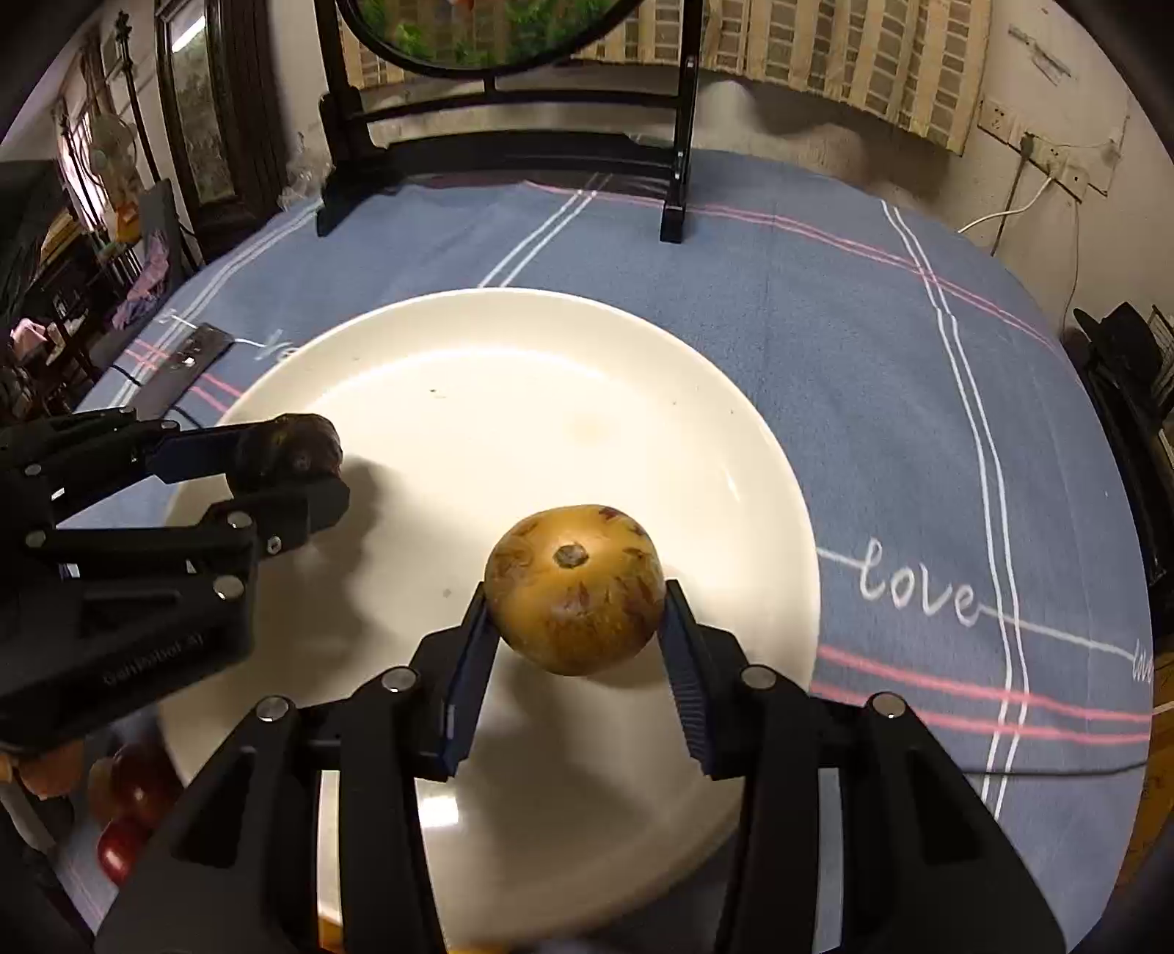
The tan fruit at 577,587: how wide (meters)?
0.042m
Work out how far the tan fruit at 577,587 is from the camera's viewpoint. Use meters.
0.097m
